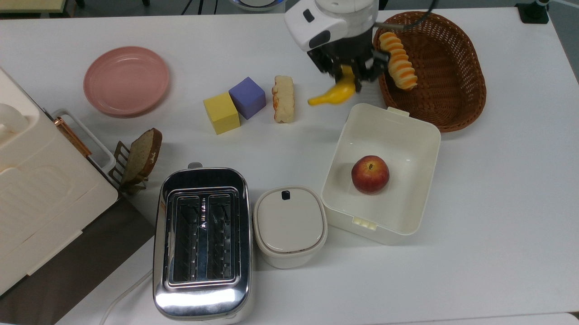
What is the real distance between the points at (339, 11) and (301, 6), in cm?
6.3
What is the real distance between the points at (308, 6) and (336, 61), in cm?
12.9
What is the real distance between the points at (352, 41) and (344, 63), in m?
0.089
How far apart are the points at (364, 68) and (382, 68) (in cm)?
5.3
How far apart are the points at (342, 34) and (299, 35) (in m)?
0.060
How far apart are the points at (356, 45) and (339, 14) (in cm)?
7.6
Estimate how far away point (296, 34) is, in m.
0.549
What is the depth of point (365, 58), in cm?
64.1
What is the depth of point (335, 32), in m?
0.546
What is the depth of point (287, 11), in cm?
56.5
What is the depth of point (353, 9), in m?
0.519
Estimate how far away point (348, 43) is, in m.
0.584
